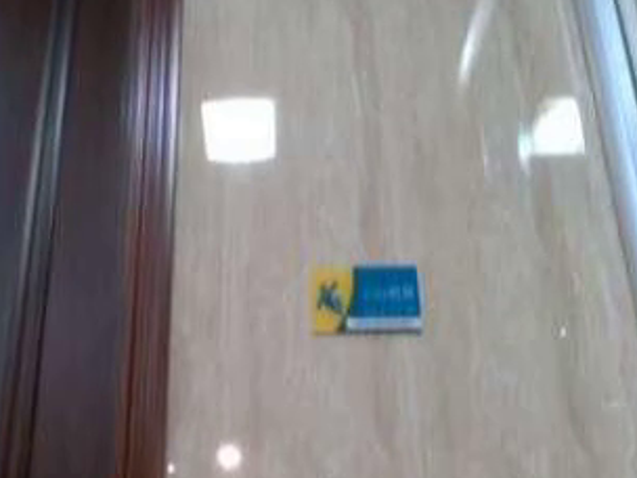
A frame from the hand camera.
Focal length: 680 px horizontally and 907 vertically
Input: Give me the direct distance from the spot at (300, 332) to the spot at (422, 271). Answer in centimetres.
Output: About 14.8 centimetres
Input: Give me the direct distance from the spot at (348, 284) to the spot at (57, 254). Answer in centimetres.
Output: About 40.0 centimetres
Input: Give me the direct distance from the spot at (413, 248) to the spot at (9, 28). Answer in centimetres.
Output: About 69.2 centimetres
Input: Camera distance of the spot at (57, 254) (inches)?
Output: About 35.3 inches
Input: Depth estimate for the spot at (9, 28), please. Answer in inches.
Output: About 41.3 inches
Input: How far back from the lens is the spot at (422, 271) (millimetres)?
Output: About 810 millimetres
